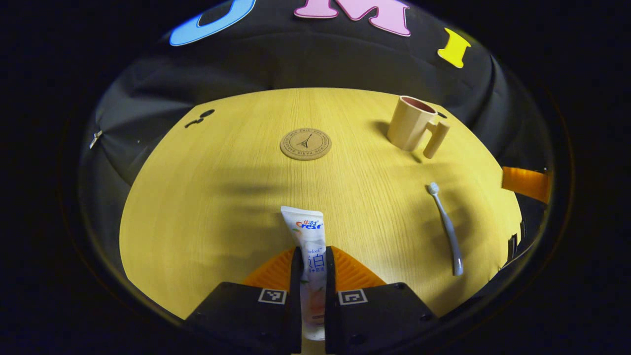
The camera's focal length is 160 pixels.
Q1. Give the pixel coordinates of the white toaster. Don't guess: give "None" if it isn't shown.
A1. None

Q2. Point to a round cork coaster. Don't guess: give "None" if it isn't shown.
A2. (305,144)

Q3. Give the pixel coordinates of the cup. Don't guess: give "None" if it isn't shown.
A3. (410,129)

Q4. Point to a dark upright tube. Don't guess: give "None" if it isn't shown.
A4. None

Q5. Give the pixel coordinates of a wooden tabletop. Don't guess: give "None" if it isn't shown.
A5. (222,197)

Q6. How far off is the toothpaste tube from whoever took this picture? Don't guess: give "None" if it isn't shown.
A6. The toothpaste tube sits about 12.8 cm away.

